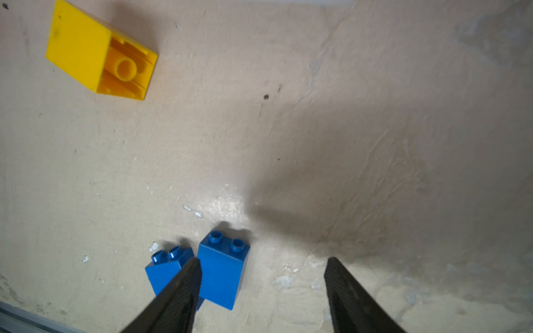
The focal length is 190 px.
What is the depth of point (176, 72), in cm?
12.4
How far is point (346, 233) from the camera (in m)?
0.12
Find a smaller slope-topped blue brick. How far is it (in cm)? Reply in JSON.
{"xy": [163, 271], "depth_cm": 13.6}
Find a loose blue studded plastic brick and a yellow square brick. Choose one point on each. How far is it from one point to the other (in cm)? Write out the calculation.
Loose blue studded plastic brick: at (224, 271), depth ≈ 12.4 cm
Yellow square brick: at (86, 49), depth ≈ 10.0 cm
Difference across the image ≈ 14.1 cm
Depth difference = 12.4 - 10.0 = 2.4 cm
Straight-line distance = √(difference across the image² + depth difference²) = √(14.1² + 2.4²) = 14.3 cm
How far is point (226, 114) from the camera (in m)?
0.12
